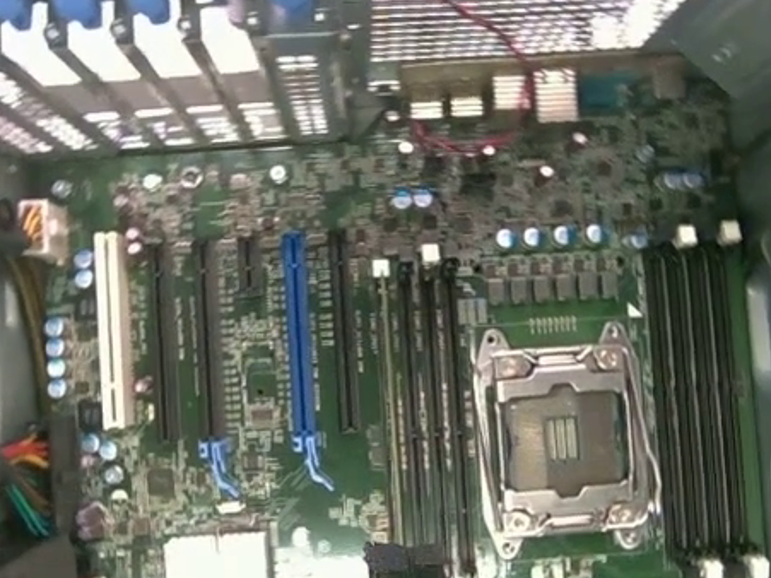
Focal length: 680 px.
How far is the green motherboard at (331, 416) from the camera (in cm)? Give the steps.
Physical size ~ 30.1 cm
Endpoints: (85, 440), (747, 377)
Size in the image = sqrt((747 - 85)**2 + (440 - 377)**2) = 665 px
Depth = focal length * physical size / size in the image = 680 * 30.1 / 665 = 30.8 cm
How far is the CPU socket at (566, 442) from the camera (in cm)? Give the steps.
Physical size ~ 8.3 cm
Endpoints: (559, 347), (574, 533)
Size in the image = sqrt((574 - 559)**2 + (533 - 347)**2) = 187 px
Depth = focal length * physical size / size in the image = 680 * 8.3 / 187 = 30.2 cm
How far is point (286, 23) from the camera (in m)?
0.202
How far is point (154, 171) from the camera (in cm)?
31.1
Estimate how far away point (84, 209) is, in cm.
30.9
